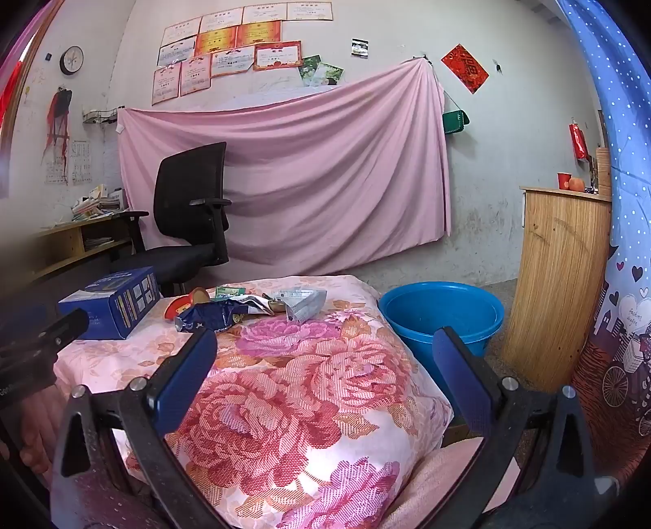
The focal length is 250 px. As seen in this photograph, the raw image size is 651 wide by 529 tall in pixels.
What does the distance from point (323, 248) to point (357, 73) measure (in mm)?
1051

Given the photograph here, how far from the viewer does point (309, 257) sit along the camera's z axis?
1.313 m

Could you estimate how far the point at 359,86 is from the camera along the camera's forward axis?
44.85 inches

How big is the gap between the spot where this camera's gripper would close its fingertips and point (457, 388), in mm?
75

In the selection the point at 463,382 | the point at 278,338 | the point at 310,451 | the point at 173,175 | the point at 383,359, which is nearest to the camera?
the point at 463,382

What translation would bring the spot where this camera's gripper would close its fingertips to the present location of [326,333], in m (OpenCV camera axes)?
(0.007, 0.063, 0.197)

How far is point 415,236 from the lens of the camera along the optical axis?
134.6 centimetres

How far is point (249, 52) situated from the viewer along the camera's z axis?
1.052 m

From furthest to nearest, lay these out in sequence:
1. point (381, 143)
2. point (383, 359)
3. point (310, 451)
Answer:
1. point (381, 143)
2. point (383, 359)
3. point (310, 451)

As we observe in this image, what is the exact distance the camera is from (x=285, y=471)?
4.89 inches

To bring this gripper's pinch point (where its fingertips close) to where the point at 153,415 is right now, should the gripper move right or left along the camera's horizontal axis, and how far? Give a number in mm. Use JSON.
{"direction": "left", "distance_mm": 53}

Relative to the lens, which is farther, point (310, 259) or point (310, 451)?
point (310, 259)

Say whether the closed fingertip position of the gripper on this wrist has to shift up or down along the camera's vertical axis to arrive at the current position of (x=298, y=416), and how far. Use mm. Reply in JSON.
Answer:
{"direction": "down", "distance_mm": 88}

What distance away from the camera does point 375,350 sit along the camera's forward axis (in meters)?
0.277

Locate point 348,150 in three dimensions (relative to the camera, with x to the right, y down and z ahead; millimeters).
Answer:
(142, -559, 1206)

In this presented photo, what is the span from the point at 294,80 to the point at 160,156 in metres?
0.860

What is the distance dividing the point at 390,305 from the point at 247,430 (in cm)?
43.3

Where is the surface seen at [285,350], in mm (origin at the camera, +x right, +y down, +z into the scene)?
(-42, 109, 282)

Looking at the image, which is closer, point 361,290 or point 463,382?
point 463,382

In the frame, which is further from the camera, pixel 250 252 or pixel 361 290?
pixel 250 252

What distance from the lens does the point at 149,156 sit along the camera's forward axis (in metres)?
1.069

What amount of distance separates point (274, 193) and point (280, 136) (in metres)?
0.299

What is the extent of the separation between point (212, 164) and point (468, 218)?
1534 millimetres

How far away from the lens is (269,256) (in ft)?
4.270

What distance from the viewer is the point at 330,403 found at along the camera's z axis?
18.8 cm

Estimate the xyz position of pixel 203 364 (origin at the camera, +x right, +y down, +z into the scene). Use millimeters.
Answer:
(-49, 44, 90)

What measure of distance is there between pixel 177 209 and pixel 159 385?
124.5 cm
